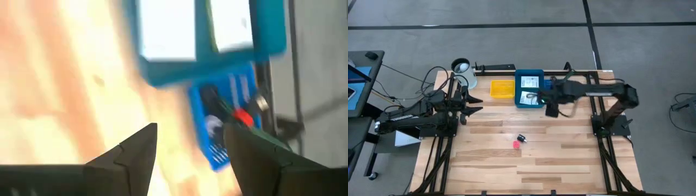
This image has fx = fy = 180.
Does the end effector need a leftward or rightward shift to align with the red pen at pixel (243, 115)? It's right for the red pen at pixel (243, 115).
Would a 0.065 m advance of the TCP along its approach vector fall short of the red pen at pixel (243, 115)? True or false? true
